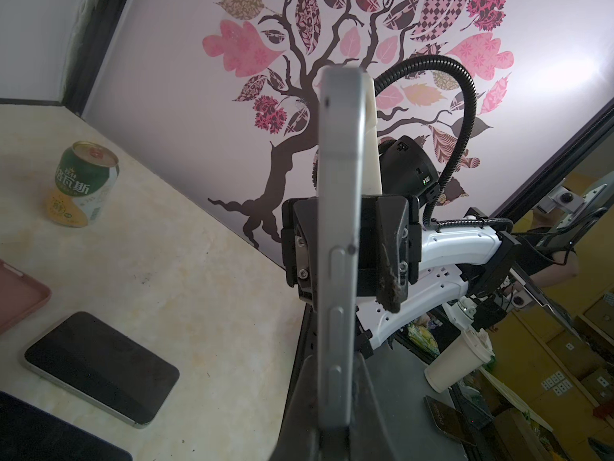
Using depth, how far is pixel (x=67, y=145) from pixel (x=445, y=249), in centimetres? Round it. 73 cm or so.
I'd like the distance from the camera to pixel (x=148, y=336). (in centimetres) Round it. Roughly 40 cm from the viewpoint.
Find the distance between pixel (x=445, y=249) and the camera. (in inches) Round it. The camera is 14 in from pixel (x=445, y=249).
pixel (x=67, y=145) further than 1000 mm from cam No
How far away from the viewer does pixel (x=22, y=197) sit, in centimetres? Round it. Looks like 43 cm.
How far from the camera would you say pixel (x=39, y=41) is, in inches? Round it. That's 23 in.
